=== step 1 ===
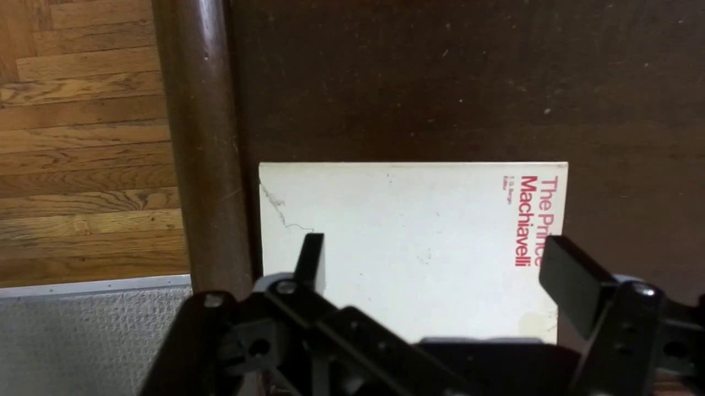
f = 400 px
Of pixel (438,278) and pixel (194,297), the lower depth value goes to pixel (194,297).
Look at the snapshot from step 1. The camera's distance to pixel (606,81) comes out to 0.240 m.
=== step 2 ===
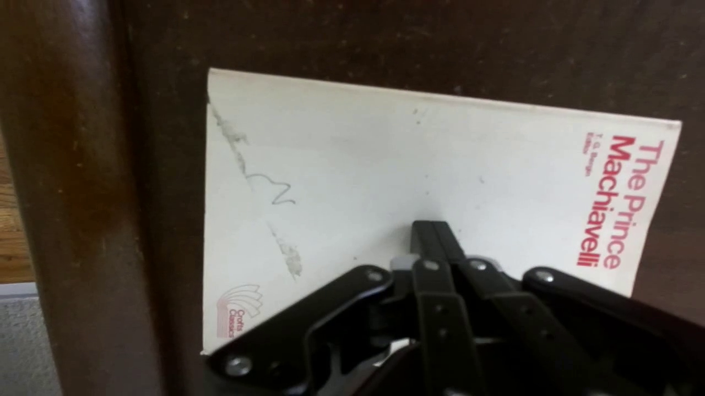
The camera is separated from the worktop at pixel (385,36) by 0.157 m.
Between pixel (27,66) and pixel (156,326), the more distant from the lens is pixel (156,326).
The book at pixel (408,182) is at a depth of 0.171 m.
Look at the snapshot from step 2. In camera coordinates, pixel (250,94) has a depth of 0.160 m.
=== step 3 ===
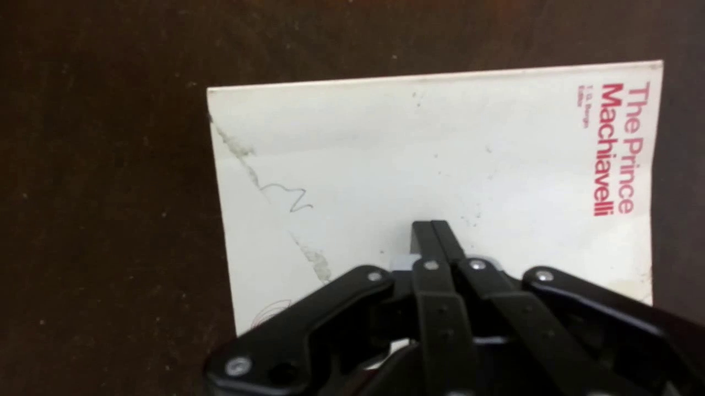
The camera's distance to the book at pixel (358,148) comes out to 0.169 m.
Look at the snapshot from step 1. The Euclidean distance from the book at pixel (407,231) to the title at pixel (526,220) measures 0.075 m.
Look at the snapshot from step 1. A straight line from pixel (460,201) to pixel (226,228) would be 0.146 m long.
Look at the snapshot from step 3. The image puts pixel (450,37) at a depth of 0.167 m.
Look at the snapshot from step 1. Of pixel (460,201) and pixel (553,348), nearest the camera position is pixel (553,348).
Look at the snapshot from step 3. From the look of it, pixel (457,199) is 0.177 m from the camera.
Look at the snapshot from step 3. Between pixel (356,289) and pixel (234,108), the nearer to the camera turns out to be pixel (356,289).
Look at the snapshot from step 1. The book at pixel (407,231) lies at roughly 0.260 m from the camera.
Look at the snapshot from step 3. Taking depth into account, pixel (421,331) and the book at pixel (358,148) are 0.095 m apart.
